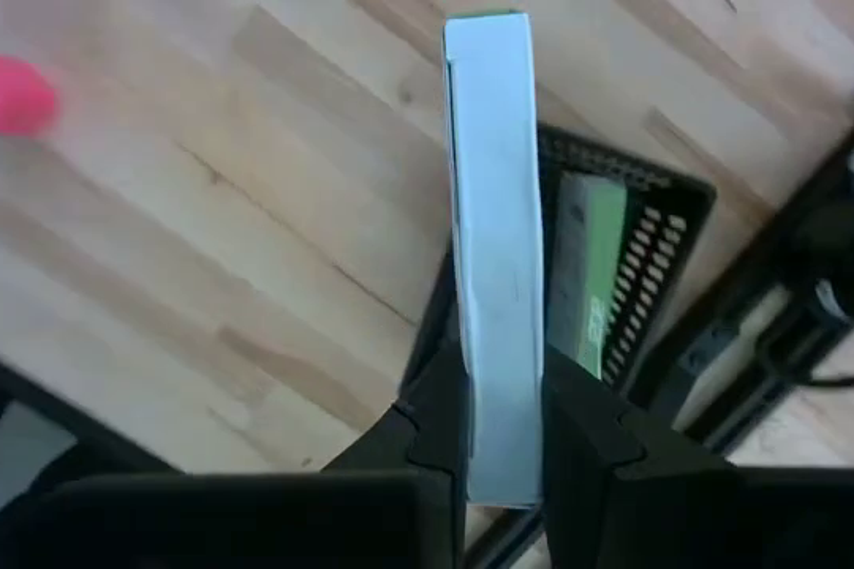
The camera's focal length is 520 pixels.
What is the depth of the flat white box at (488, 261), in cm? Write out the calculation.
Physical size ≈ 1.5 cm
Edges: (455, 263), (543, 259)
Size in pixels = √((543 - 455)² + (263 - 259)²) = 88 px
Depth = focal length × physical size / size in pixels = 520 × 1.5 / 88 = 8.9 cm
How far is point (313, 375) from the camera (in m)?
0.33
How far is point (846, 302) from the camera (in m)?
0.25
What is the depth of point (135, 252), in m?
0.31
